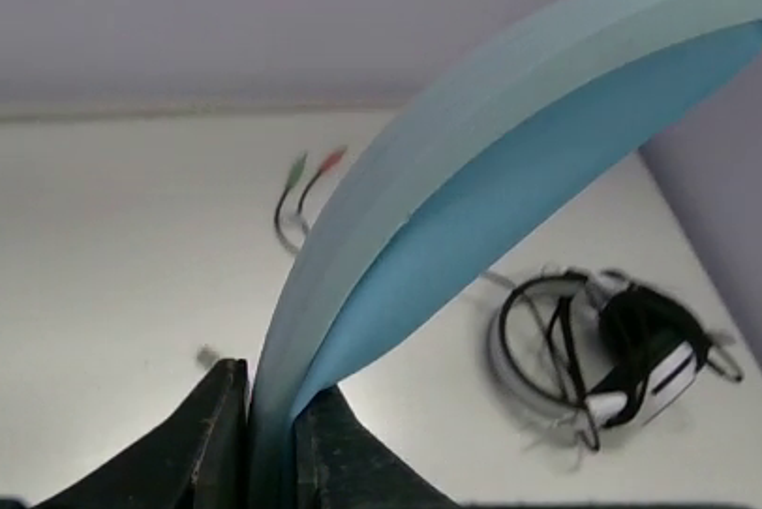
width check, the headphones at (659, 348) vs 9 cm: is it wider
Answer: yep
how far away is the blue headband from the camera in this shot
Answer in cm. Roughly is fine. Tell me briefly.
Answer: Around 10 cm.
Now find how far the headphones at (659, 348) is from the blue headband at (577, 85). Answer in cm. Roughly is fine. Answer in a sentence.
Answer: They're about 60 cm apart.
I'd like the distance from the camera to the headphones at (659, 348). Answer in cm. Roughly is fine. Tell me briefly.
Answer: Looks like 63 cm.
